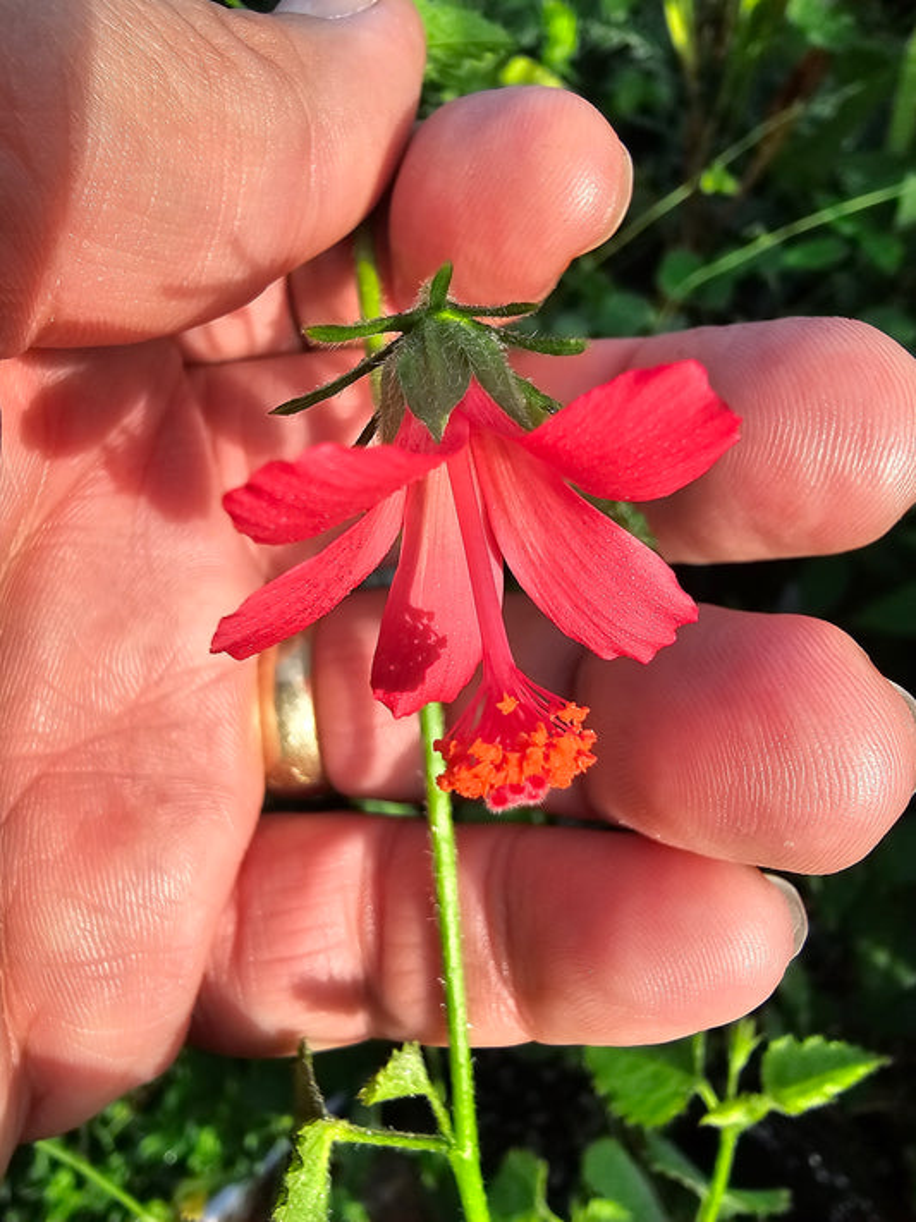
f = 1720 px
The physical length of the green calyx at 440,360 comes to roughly 21 millimeters.
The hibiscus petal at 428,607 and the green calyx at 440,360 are 18 millimeters apart.
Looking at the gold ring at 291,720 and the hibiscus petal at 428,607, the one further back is the gold ring.
